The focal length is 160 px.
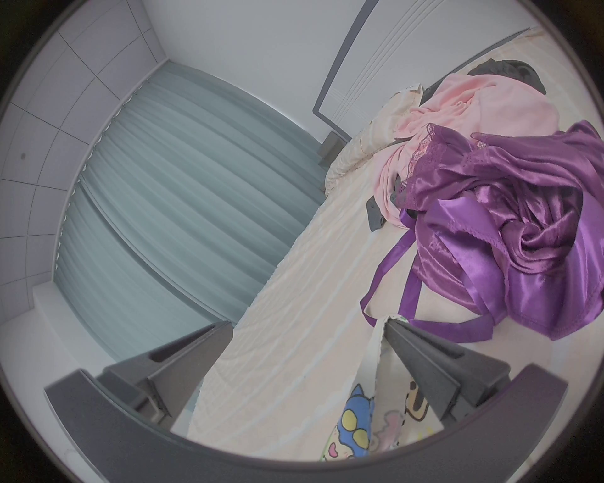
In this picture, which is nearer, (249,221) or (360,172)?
(360,172)

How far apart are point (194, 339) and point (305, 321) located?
11.62 inches

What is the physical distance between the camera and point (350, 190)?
607mm

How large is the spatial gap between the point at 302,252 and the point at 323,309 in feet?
1.325

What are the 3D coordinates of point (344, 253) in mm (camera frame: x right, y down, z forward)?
(100, 27, 368)

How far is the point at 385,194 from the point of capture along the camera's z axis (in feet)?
0.830

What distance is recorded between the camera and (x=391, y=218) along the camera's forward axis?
0.814ft

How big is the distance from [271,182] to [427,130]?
1.221 m

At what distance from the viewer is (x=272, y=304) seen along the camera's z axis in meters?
0.598

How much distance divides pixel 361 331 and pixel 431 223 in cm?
15.5

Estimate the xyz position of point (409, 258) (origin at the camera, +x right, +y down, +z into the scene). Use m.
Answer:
(0.144, 0.021, 0.191)

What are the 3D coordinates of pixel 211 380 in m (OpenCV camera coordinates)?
(-0.466, 0.717, 0.616)

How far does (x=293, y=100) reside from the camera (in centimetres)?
101.7

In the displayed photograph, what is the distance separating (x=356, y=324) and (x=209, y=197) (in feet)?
4.324

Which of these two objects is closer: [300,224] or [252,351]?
[252,351]

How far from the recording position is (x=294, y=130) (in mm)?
1293

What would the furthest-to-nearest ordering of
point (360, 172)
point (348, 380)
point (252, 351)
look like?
point (360, 172)
point (252, 351)
point (348, 380)

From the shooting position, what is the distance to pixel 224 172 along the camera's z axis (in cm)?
116.2

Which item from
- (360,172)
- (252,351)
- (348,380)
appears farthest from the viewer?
(360,172)

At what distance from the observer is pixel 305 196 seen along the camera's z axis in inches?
51.26

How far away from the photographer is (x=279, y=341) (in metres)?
0.361

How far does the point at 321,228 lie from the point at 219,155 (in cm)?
109.8

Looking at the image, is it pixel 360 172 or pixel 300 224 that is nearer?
pixel 360 172
